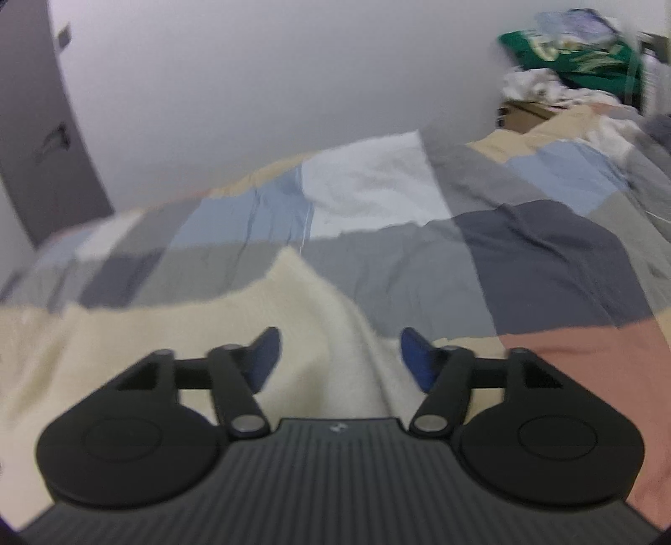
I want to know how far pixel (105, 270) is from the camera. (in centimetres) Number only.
46.2

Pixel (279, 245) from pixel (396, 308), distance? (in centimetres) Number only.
18.9

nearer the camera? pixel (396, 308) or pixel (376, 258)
pixel (396, 308)

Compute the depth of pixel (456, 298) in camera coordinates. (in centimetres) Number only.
26.5

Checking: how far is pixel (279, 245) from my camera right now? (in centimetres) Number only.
39.8

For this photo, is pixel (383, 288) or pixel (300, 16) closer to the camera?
pixel (383, 288)

